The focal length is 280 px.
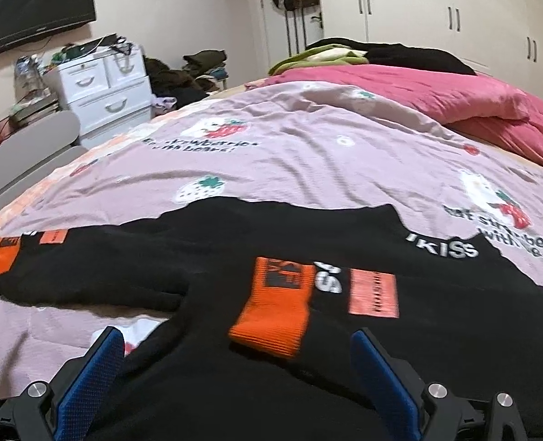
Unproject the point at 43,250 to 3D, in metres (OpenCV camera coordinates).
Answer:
(-0.288, 0.030, 0.267)

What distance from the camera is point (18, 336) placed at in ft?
0.56

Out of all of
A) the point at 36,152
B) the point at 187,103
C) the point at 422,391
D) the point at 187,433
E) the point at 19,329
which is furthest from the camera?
the point at 187,103

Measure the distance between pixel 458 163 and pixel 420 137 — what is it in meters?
0.12

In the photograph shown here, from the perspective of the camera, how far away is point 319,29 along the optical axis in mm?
2518

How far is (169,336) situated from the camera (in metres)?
0.17

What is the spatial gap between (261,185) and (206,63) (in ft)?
6.74

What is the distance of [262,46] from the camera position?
296.9cm

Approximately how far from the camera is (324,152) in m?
0.44

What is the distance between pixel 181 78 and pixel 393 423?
195.1 centimetres

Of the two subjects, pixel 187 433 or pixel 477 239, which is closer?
pixel 187 433

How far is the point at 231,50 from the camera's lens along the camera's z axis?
2.60 m

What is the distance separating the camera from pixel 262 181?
378 millimetres

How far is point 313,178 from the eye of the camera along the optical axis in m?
0.39

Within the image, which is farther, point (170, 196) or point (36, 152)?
point (36, 152)

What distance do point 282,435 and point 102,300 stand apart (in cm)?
18.2

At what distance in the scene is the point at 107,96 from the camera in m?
1.22

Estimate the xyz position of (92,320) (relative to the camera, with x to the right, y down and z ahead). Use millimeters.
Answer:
(-152, 83, 192)

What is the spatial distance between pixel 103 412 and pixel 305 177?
0.35m

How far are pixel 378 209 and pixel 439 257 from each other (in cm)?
8.8

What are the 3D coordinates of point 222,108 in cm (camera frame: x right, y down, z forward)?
(-12.5, -30.8, 71.3)

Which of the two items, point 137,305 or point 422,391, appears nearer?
point 422,391

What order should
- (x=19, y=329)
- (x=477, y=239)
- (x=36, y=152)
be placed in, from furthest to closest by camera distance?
(x=36, y=152) → (x=477, y=239) → (x=19, y=329)
